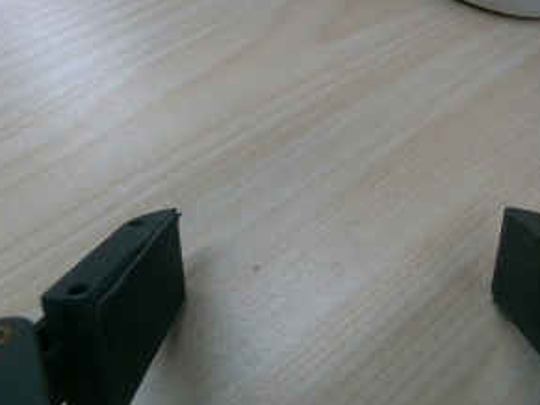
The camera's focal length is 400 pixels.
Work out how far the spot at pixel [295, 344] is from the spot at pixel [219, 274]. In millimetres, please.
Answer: That's roughly 27 mm.
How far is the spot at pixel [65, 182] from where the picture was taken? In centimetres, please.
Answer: 12.7 cm or so.
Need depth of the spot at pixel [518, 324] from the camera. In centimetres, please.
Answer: About 8.1 cm from the camera.
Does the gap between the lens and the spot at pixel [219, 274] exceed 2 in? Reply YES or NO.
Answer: YES.
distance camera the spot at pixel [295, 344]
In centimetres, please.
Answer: It's 10.0 cm away.
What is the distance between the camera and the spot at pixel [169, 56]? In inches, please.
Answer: Roughly 5.9 in.
